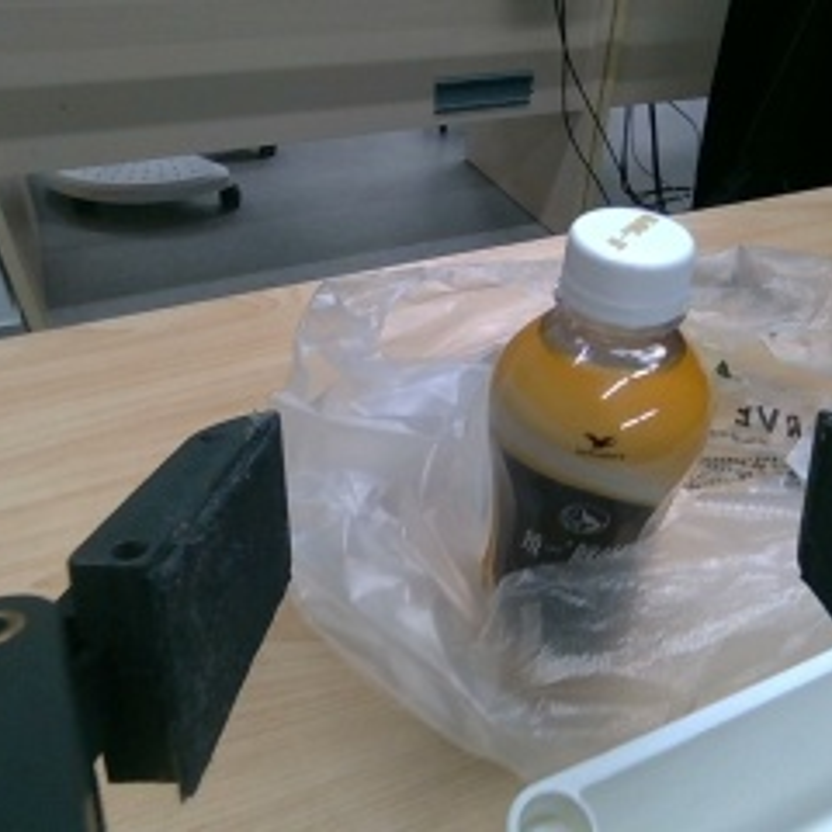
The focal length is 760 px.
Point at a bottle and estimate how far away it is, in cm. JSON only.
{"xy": [601, 383], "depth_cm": 18.0}
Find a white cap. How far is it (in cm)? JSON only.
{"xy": [629, 251], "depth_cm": 16.8}
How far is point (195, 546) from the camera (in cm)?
7.1
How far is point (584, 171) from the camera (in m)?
1.698
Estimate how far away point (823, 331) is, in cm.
33.0
